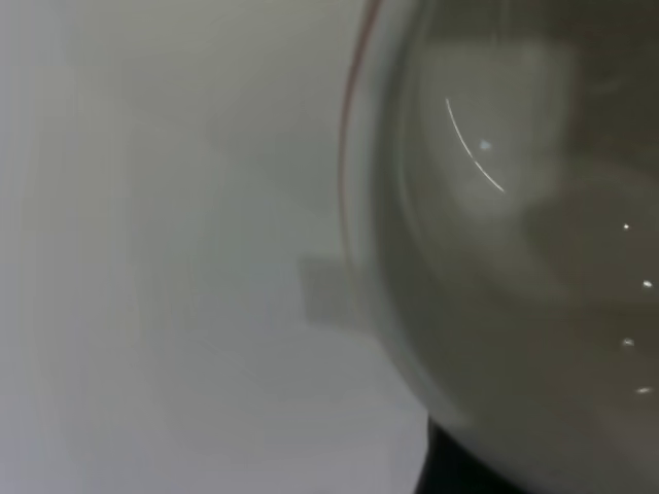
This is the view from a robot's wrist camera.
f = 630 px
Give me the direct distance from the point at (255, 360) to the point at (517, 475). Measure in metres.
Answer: Around 0.124 m.
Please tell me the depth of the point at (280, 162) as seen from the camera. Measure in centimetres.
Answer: Estimated at 17.2 cm.
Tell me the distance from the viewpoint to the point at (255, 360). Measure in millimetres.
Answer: Roughly 199 mm.
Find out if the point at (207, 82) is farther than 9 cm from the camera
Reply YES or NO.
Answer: YES
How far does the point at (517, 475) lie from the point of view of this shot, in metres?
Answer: 0.085 m from the camera.
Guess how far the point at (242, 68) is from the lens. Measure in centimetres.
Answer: Its depth is about 16.4 cm.
